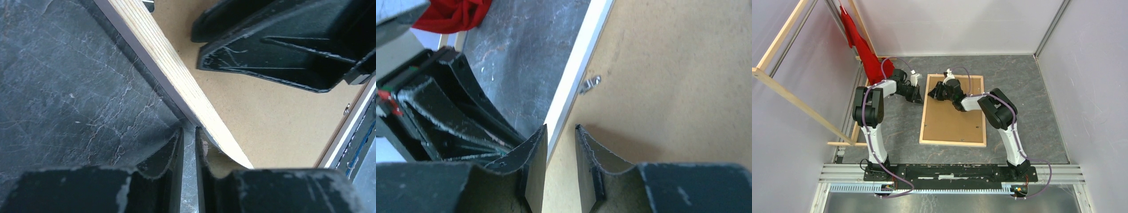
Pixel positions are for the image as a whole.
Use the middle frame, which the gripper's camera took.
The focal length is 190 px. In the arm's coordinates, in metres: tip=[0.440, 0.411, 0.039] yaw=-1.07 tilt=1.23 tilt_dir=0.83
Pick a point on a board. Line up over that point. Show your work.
Board: pixel (677, 66)
Going straight down, the gripper lands at: (573, 130)
Error right in the image ~ 0.082 m
Error up in the image ~ 0.031 m
Image right, in the arm's axes = (cos(yaw), sin(yaw)) = (cos(-1.07), sin(-1.07)) = (0.480, -0.877)
Image up, in the arm's axes = (-sin(yaw), cos(yaw)) = (0.877, 0.480)
Move = error right * image right + error up * image up = 0.082 * (0.480, -0.877) + 0.031 * (0.877, 0.480) = (0.067, -0.057) m
New position = tip + move = (0.440, 0.411) + (0.067, -0.057) = (0.507, 0.354) m
Distance to move = sqrt(0.067**2 + (-0.057)**2) = 0.088 m
Lined up already (within 0.02 m)? 0.088 >= 0.02, so no
